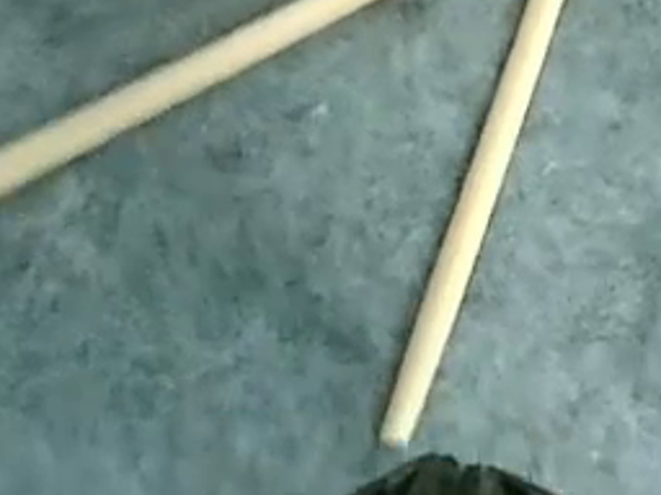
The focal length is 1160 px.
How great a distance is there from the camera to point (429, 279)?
0.647ft

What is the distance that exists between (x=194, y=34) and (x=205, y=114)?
1.5 centimetres

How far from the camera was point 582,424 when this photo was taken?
0.19m

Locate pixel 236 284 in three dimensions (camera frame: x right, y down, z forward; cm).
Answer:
(-1.5, 0.6, 19.9)

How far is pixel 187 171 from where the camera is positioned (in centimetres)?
20.6

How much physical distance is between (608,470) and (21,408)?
0.09 m

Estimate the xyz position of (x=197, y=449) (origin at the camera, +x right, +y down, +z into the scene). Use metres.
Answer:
(-0.020, 0.032, 0.189)

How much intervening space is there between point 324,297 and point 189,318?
2.2 centimetres

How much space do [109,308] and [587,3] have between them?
0.10 m

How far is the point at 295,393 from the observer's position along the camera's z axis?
19.2 cm

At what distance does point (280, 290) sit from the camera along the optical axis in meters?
0.20

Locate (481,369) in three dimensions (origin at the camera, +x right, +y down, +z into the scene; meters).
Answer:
(0.025, 0.021, 0.193)

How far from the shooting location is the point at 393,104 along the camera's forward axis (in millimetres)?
210

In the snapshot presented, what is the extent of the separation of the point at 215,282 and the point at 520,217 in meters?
0.05

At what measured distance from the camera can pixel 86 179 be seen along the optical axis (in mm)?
205

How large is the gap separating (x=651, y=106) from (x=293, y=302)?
0.07 metres

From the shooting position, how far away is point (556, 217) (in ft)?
0.66

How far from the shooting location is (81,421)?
191 mm
